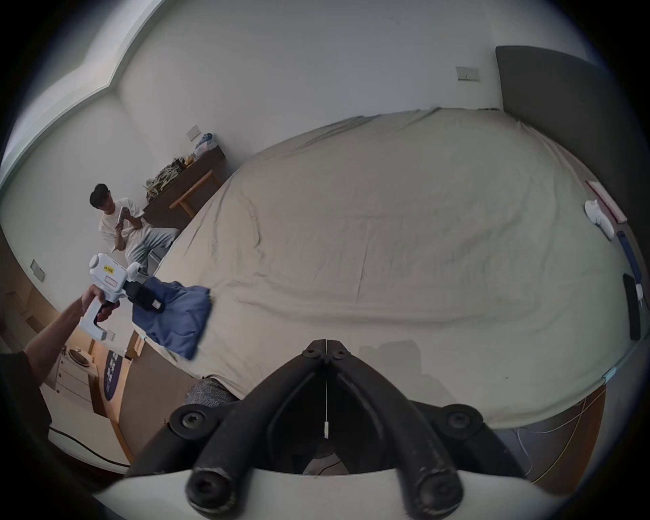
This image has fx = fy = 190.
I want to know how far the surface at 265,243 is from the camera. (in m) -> About 0.470 m from the camera.
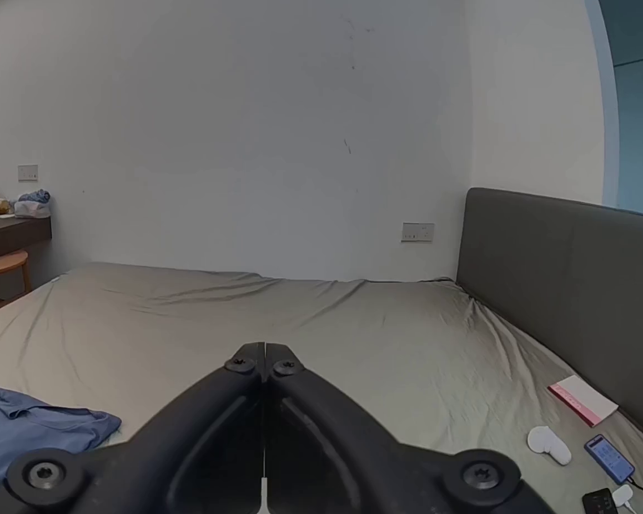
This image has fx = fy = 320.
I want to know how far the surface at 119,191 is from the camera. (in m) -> About 1.336 m from the camera.
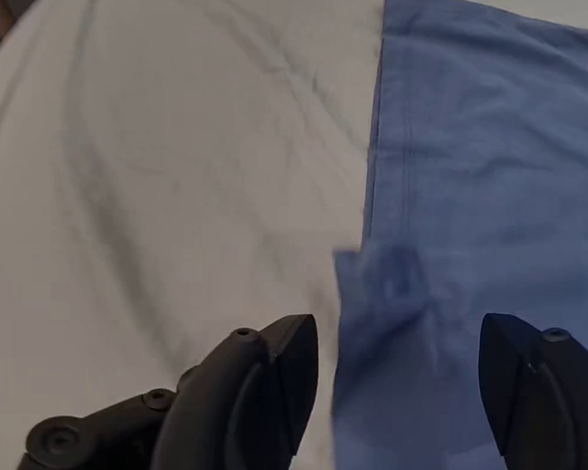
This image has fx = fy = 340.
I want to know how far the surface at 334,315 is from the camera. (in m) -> About 0.159 m from the camera.
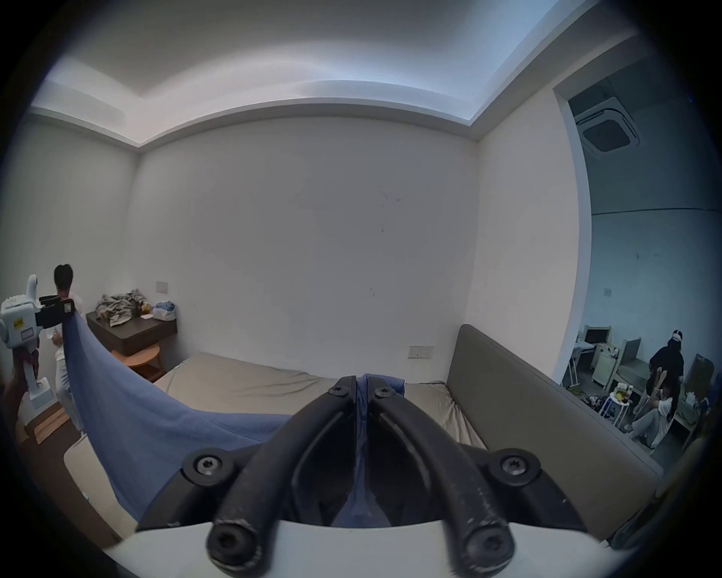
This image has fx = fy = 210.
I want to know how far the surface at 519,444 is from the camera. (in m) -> About 0.567 m from the camera.
